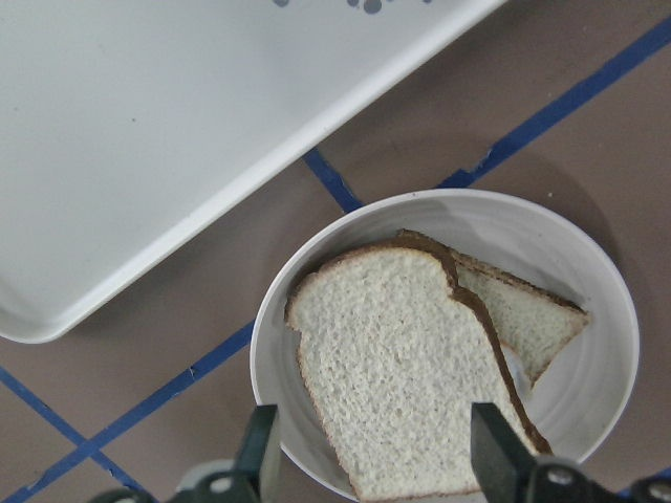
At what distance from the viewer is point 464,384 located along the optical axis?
0.232 m

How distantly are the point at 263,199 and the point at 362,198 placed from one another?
0.050m

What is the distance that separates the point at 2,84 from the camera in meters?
0.233

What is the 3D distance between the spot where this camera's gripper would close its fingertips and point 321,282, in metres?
0.094

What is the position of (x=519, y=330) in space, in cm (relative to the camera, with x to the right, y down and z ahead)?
(9.4, 4.1, 25.1)

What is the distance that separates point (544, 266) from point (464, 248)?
4.0 cm

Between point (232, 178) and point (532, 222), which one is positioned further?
point (232, 178)

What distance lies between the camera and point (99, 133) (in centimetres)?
23.9

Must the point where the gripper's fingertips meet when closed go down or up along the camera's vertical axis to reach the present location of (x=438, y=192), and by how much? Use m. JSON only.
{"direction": "up", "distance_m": 0.084}

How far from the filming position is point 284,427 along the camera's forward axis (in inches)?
10.86

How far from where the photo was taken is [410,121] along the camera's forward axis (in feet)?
0.757

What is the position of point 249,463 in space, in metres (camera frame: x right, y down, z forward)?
(-0.022, 0.052, 0.119)

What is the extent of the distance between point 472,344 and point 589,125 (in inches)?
4.57

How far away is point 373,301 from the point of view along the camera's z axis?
0.777ft

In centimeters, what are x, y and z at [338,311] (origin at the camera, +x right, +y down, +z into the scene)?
(0.0, 3.0, 24.4)

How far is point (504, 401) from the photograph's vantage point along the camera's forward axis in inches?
8.93

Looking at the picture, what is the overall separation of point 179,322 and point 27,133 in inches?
4.88

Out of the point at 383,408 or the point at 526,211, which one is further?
the point at 383,408

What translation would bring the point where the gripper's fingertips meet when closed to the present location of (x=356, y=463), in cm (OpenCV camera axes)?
(-0.1, 5.9, 10.7)

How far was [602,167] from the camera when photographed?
234 mm

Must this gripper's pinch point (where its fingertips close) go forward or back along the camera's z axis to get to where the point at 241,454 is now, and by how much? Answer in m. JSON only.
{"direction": "back", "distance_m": 0.036}

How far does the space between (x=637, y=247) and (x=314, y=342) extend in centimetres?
17.2

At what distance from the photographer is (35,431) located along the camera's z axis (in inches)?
12.46

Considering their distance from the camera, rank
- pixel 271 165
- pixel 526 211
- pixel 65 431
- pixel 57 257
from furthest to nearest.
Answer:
pixel 65 431 > pixel 57 257 > pixel 271 165 > pixel 526 211

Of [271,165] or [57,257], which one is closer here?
[271,165]

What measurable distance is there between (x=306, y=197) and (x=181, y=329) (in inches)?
4.29

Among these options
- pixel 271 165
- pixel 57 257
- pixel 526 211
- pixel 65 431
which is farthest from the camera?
pixel 65 431
